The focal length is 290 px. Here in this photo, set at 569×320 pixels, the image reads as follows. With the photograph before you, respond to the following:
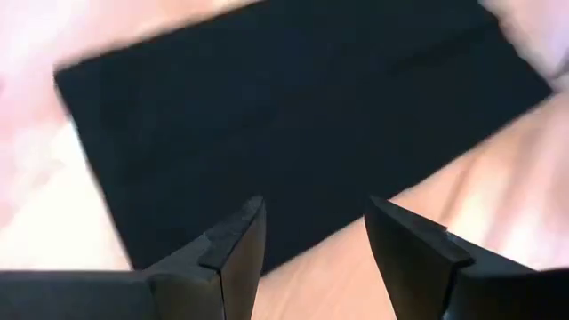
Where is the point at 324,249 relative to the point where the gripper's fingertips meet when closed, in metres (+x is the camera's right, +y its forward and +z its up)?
(0.023, 0.140, -0.056)

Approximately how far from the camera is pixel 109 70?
25.4 cm

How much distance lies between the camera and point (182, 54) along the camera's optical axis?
0.27 meters

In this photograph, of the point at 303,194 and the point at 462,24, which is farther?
the point at 462,24

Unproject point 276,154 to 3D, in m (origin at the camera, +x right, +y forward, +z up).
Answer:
(-0.010, 0.263, 0.008)

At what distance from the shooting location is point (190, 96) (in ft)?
0.86

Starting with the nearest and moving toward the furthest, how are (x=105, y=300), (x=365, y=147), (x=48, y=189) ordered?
1. (x=105, y=300)
2. (x=48, y=189)
3. (x=365, y=147)

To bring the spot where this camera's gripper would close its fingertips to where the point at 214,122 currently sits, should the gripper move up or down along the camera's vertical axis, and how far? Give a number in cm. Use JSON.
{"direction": "up", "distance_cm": 5.6}

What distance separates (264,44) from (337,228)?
19.5 cm

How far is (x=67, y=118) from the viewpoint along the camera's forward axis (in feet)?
0.77

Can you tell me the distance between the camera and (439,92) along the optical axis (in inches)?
12.64

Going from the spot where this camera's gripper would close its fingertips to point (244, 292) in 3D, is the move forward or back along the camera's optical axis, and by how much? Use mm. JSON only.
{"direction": "back", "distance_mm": 32}

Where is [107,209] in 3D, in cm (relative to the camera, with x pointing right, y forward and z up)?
(-14.1, 22.4, -3.6)

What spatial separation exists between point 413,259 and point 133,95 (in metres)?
0.26

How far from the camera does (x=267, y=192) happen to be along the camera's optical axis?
0.25m

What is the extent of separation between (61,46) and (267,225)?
239 mm

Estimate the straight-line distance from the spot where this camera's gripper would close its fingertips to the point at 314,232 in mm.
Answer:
147

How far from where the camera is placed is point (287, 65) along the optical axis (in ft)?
0.95

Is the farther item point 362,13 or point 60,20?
point 362,13

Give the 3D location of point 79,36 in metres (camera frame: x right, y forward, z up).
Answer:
(-0.187, 0.256, 0.114)

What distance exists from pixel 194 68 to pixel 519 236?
1.202 feet

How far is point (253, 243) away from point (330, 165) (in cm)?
19.3

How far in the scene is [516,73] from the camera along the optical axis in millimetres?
353

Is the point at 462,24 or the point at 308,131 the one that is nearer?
the point at 308,131

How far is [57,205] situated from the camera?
0.22 meters

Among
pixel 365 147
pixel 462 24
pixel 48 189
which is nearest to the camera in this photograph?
pixel 48 189

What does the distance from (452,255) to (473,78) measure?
1.157 ft
